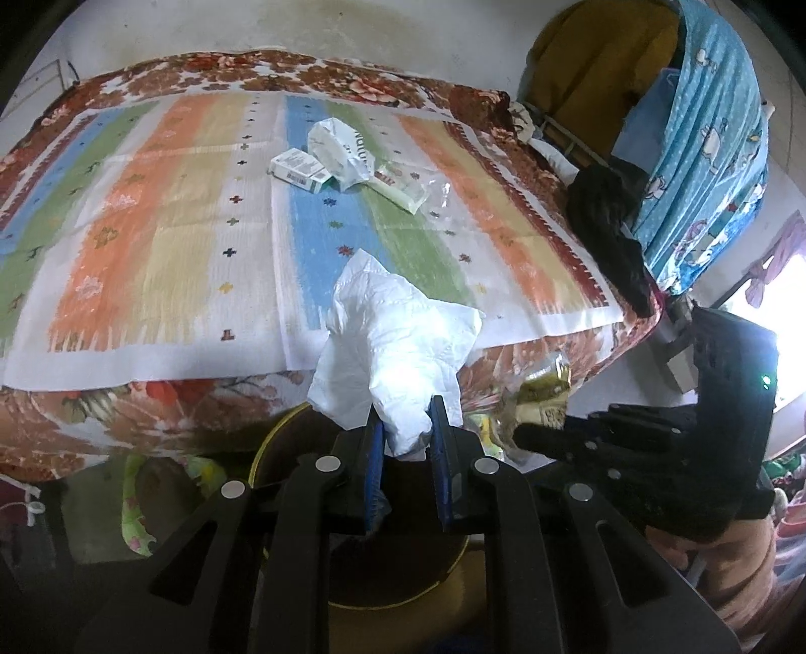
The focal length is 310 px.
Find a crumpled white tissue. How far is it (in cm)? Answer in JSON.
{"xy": [398, 352], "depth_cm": 10.7}
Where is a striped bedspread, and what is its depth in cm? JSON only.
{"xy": [166, 226], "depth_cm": 28.9}
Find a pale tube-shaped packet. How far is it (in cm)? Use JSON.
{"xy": [400, 188], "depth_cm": 48.2}
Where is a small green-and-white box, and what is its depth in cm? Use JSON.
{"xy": [298, 170], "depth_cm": 40.6}
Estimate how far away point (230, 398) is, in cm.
25.1
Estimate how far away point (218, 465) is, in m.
0.44
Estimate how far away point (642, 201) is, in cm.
74.9
